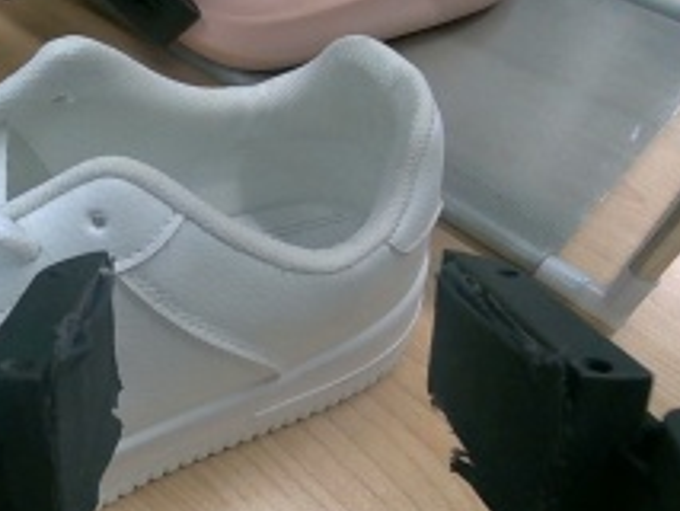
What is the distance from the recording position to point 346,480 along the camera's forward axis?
0.711 ft

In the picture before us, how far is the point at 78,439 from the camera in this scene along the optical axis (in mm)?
76

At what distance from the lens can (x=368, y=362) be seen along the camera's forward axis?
0.222m

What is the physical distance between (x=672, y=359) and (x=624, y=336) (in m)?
0.017

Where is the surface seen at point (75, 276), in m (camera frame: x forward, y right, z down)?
(0.093, -0.037, 0.003)

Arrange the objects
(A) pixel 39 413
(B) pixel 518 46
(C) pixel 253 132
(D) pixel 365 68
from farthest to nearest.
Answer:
(B) pixel 518 46 → (C) pixel 253 132 → (D) pixel 365 68 → (A) pixel 39 413

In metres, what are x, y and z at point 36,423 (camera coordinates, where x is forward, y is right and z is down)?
(0.068, -0.032, 0.018)

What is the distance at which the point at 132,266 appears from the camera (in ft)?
0.481

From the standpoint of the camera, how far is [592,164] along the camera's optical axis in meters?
0.341

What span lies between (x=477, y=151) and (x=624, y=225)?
2.69 inches

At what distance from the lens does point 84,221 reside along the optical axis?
0.141 meters

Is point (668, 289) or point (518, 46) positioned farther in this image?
point (518, 46)

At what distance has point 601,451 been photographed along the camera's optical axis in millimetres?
78

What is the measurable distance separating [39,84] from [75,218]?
0.045 meters

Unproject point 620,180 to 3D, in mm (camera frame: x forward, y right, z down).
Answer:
(341, 124, -34)

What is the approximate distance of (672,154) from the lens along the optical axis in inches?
14.22

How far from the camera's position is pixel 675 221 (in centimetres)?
24.4

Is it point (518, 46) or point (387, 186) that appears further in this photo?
point (518, 46)

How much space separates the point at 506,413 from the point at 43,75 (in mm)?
135

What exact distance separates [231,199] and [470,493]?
4.81 inches

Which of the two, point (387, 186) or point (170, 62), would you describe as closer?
point (387, 186)

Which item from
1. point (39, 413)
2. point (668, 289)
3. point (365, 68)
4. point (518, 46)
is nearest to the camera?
point (39, 413)

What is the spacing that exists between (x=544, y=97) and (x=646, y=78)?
0.066 meters
